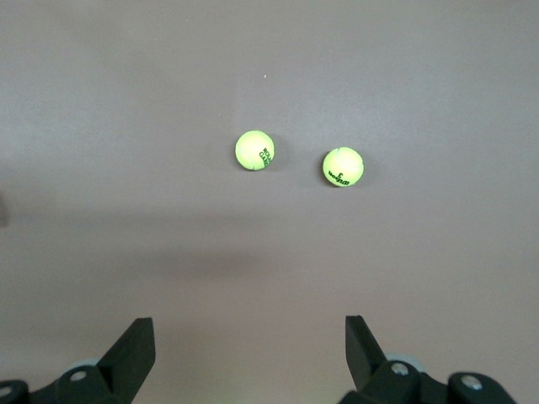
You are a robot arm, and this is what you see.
Q: How far does the yellow-green tennis ball at [255, 151] lie from the point of view of this shot? Roughly is fine.
A: About 544 mm.
Q: For a two-finger grasp, how wide is the yellow-green tennis ball at [255, 151]? Roughly is fine.
A: About 64 mm.
